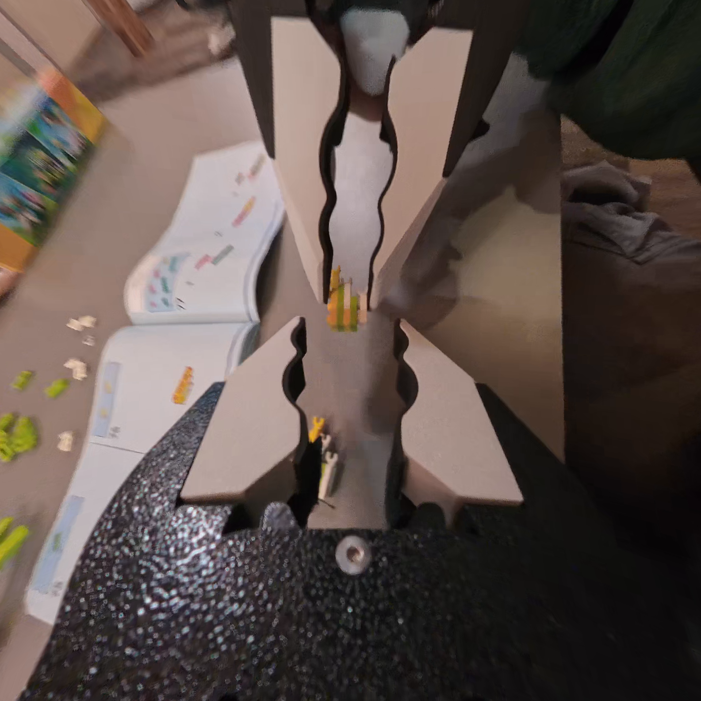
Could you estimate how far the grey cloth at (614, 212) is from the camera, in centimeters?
about 27.4 centimeters
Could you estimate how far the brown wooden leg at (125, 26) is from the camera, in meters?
about 2.339 meters
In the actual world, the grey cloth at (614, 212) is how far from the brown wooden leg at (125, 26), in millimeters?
about 3793 millimeters
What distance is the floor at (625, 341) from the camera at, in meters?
about 0.229 meters
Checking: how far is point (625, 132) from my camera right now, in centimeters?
about 16.9 centimeters
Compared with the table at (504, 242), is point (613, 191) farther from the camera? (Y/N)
Y
